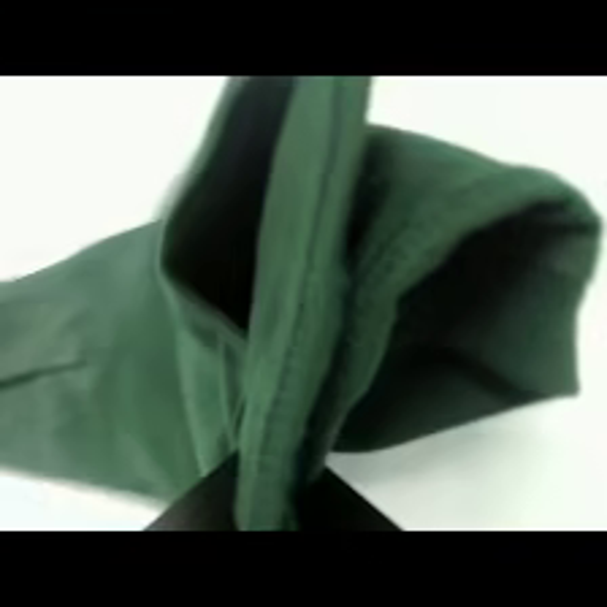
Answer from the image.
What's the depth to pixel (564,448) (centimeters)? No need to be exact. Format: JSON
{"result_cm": 20}
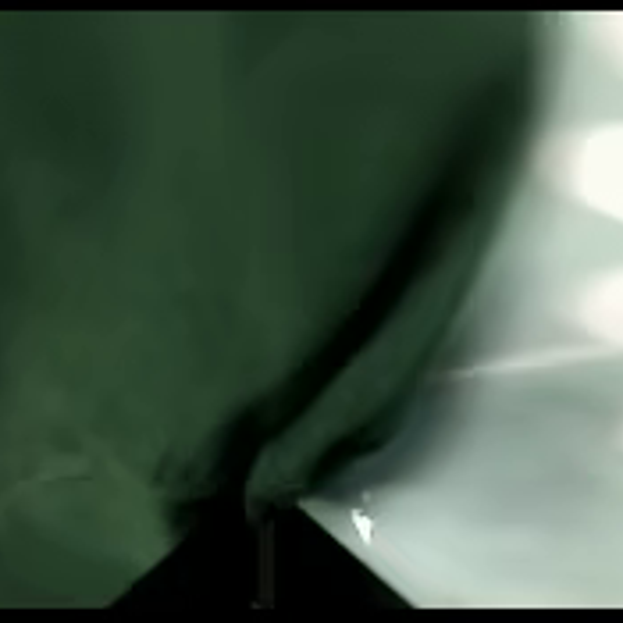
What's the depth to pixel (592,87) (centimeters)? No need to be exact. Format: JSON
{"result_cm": 12}
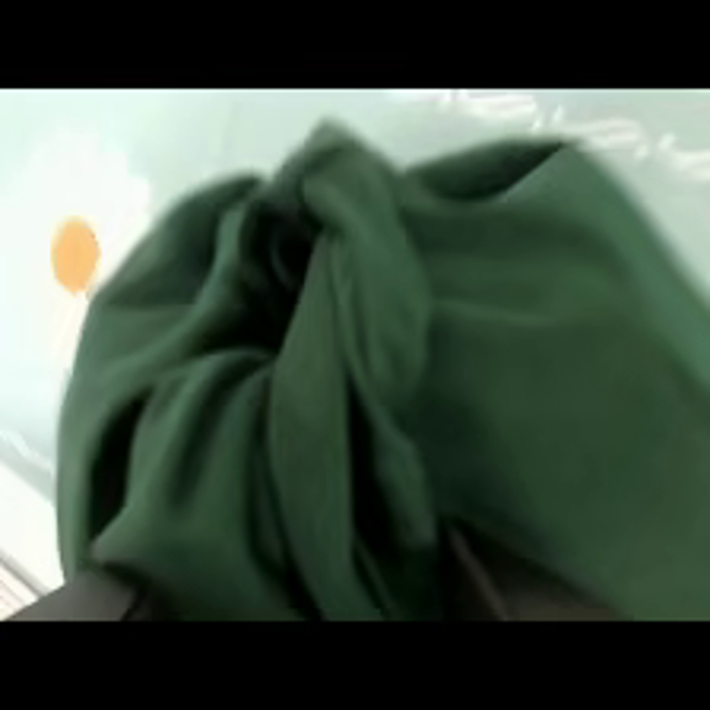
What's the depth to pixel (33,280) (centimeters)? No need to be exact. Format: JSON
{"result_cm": 42}
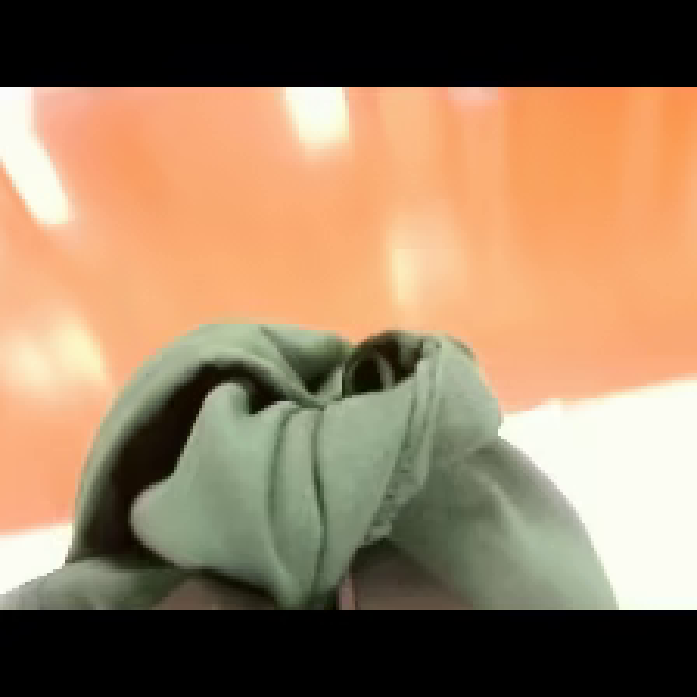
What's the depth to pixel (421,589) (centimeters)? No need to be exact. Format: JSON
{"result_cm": 14}
